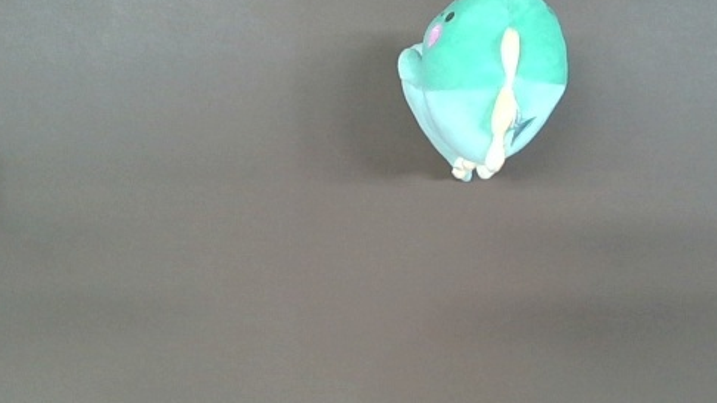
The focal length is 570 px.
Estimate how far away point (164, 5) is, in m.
0.532
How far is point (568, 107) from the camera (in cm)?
55.5
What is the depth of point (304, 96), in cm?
55.1
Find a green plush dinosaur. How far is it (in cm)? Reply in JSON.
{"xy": [483, 78], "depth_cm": 37.6}
